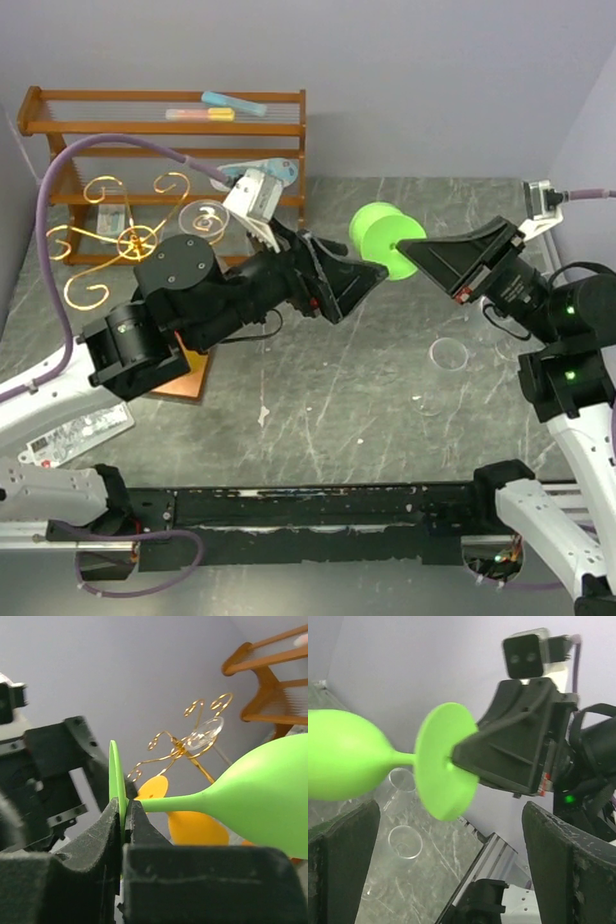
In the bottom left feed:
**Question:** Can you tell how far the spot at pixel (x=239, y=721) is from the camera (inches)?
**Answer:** Depth: 36.6 inches.

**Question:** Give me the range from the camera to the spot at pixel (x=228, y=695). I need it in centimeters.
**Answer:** Somewhere near 47.5 centimeters.

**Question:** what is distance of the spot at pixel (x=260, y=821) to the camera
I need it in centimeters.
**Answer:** The depth is 15.0 centimeters.

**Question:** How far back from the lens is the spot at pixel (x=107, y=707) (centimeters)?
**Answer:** Maybe 82.4 centimeters.

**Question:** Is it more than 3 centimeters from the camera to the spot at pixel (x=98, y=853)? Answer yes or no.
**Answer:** yes

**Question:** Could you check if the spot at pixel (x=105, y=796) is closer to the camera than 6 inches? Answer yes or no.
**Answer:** no

